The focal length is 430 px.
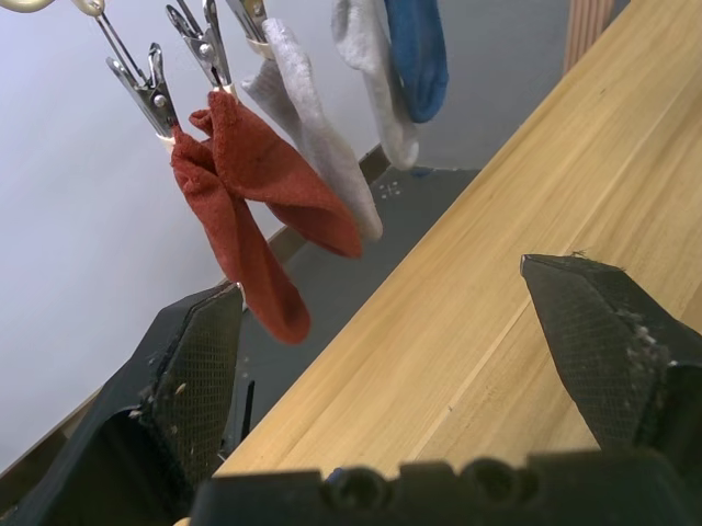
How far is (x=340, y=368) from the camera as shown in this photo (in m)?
0.303

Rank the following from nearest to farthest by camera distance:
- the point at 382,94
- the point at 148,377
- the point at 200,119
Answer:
the point at 148,377, the point at 200,119, the point at 382,94

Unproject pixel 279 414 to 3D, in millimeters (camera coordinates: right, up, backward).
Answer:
(-49, -105, -294)

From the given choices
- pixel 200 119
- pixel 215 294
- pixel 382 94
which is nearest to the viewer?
pixel 215 294

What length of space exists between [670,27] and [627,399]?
52.7 cm

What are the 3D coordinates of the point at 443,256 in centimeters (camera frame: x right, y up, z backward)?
(7.1, 0.3, -33.6)

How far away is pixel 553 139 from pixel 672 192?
0.103m

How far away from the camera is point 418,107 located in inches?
13.74

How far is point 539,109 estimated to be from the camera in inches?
16.09

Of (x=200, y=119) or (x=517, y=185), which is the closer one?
(x=200, y=119)

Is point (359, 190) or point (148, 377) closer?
point (148, 377)

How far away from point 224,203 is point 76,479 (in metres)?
0.172

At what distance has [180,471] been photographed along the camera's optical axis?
66mm

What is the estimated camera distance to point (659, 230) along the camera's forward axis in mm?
305

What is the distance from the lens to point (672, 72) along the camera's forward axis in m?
0.395

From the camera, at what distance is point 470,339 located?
292 millimetres

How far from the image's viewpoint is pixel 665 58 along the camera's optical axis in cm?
40.8

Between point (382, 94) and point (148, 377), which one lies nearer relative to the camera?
point (148, 377)

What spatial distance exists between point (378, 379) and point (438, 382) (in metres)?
0.039

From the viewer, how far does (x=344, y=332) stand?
1.044 ft

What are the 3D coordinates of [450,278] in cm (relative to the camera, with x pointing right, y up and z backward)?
(7.3, -1.4, -32.3)

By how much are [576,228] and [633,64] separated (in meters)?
0.216

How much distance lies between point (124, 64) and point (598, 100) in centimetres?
39.1
